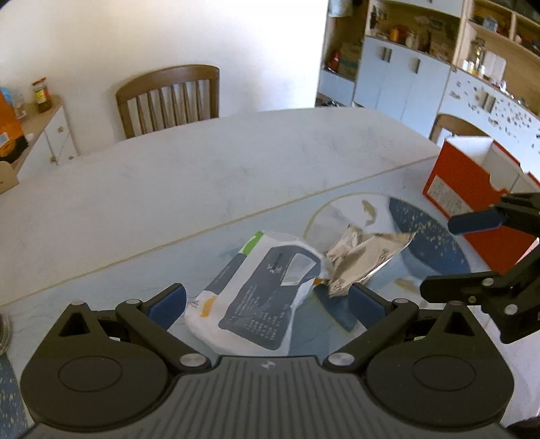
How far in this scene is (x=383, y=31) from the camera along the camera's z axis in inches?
72.21

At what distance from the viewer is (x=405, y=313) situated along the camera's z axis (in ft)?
0.258

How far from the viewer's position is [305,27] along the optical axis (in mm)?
981

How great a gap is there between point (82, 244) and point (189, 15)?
39.46 inches

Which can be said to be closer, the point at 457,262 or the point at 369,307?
the point at 369,307

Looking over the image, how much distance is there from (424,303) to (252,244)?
20.1cm

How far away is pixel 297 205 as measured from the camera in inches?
13.00

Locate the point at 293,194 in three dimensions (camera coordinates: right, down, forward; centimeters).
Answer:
(3.6, -4.2, 34.6)

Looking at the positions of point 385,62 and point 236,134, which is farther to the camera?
point 385,62

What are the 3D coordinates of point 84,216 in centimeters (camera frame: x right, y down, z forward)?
(-26.1, -1.2, 29.3)

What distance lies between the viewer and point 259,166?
389 mm

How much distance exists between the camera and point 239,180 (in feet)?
1.182

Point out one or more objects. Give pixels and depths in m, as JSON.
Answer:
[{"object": "crumpled silver foil wrapper", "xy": [365, 257], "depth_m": 0.215}, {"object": "open red cardboard box", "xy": [473, 182], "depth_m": 0.275}]

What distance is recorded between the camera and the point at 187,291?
0.770 ft

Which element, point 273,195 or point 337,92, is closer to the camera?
point 273,195

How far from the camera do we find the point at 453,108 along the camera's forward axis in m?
1.481

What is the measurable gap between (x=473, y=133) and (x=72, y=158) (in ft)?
5.304

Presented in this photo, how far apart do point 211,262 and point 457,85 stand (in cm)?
222.4
